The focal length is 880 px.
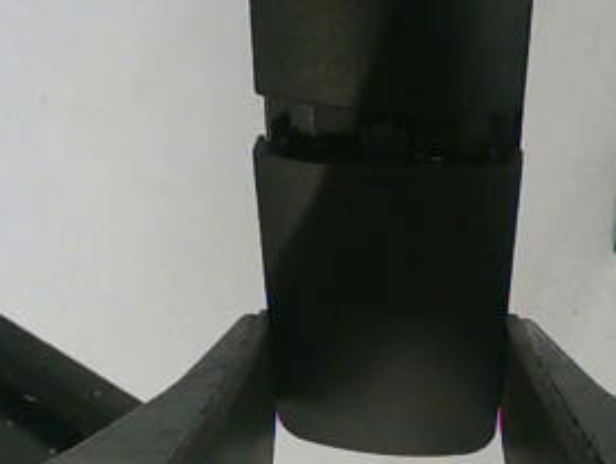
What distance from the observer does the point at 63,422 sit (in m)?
0.41

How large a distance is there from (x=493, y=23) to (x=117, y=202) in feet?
0.97

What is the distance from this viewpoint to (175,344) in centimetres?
38.7

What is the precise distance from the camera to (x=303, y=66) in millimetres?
121

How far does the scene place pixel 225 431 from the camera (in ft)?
0.33

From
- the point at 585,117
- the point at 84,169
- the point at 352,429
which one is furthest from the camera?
the point at 84,169

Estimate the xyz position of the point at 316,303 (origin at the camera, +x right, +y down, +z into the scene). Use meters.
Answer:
(0.002, 0.011, 0.136)

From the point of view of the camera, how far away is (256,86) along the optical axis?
126 millimetres

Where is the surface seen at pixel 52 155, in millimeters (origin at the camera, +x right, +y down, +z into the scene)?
(-111, -33, 396)

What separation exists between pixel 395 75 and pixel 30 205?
0.31 meters

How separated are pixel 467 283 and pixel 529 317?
21.9cm

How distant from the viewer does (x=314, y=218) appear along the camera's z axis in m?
0.13

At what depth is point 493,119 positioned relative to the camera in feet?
0.40

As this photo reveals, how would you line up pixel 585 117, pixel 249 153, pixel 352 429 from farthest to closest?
1. pixel 249 153
2. pixel 585 117
3. pixel 352 429

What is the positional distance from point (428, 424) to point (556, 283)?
9.96 inches

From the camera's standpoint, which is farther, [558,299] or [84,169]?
[84,169]

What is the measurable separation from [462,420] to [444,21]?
0.05 metres

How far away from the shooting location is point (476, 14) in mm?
114

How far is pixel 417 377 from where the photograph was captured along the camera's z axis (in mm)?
112

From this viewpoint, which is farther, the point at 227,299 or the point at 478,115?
the point at 227,299

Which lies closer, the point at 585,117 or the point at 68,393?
the point at 585,117

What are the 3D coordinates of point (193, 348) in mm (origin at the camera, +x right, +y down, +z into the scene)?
(-48, 50, 385)

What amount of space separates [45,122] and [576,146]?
0.23m
